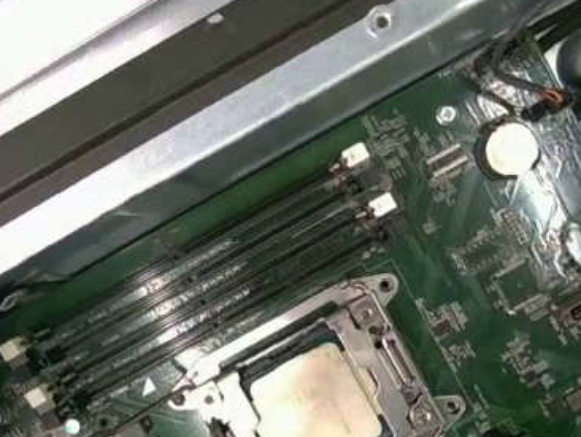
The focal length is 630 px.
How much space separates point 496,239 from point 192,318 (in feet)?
0.412

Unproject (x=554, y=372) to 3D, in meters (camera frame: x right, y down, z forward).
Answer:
(0.107, 0.063, 0.249)

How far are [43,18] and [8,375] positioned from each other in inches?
6.07

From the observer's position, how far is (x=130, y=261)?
0.253 metres

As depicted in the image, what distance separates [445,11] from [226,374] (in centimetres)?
18.1

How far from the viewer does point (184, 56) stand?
100 millimetres

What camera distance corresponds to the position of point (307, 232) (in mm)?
249

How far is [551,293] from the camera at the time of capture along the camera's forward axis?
9.81 inches

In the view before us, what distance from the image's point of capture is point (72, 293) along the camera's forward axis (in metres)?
0.254

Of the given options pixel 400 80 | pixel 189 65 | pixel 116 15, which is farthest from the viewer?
pixel 116 15

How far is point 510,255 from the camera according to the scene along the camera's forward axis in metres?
0.249

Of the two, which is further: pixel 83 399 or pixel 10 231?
pixel 83 399

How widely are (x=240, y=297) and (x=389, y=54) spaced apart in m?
0.164

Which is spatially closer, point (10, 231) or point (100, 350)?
point (10, 231)

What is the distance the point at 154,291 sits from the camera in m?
0.252

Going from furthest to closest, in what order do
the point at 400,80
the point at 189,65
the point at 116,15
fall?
the point at 116,15, the point at 400,80, the point at 189,65

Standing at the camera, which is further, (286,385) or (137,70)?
(286,385)

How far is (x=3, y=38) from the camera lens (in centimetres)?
28.0

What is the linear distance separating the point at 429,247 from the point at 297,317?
60 mm

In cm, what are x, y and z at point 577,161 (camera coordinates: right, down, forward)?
(11.4, -2.3, 24.8)

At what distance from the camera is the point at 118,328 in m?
0.253

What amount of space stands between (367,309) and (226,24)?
164mm

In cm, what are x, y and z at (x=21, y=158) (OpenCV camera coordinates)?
(-4.3, -1.0, 10.1)
